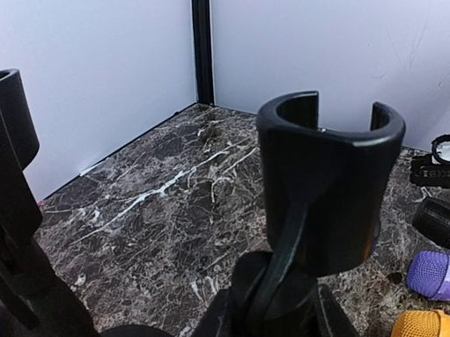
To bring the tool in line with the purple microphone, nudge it right.
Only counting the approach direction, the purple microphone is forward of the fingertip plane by 9.2cm.
